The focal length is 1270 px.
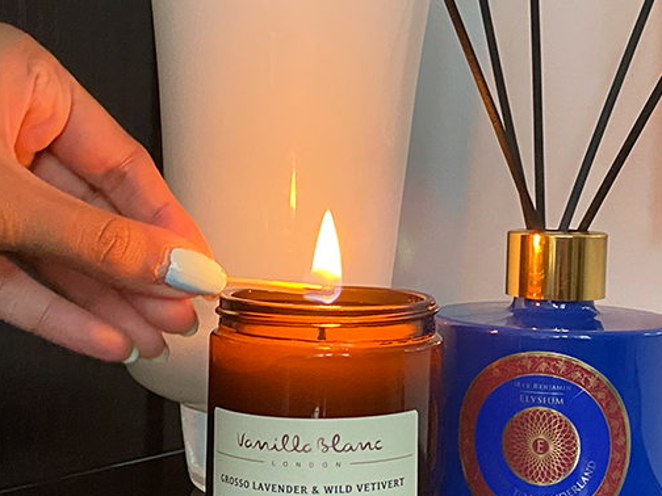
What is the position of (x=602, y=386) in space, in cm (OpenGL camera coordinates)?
(12, -6, -54)

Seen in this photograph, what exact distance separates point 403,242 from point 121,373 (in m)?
0.19

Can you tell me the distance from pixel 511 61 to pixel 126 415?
1.02 ft

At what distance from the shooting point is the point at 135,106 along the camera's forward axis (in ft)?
2.47

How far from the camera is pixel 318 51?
2.09 ft

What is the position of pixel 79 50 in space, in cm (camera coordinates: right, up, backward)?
(-14, 11, -71)

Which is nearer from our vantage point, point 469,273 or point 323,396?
point 323,396

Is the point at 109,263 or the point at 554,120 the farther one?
the point at 554,120

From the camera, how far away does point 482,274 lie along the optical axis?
75 cm

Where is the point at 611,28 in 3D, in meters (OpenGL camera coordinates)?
(0.15, 0.12, -0.68)

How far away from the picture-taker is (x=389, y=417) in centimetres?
48

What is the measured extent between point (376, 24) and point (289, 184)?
93 mm

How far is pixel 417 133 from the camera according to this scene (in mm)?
777

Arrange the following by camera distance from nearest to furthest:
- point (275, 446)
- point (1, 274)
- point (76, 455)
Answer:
point (275, 446) < point (1, 274) < point (76, 455)

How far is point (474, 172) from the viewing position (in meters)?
0.75

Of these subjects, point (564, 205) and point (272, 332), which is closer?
point (272, 332)

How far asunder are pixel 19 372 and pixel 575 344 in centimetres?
33

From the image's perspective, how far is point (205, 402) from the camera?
2.14ft

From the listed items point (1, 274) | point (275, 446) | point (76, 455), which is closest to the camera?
point (275, 446)

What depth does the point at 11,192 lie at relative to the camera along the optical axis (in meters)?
0.48

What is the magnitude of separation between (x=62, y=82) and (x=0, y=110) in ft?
0.16

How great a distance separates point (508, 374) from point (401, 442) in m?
0.08

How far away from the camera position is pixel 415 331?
497 millimetres
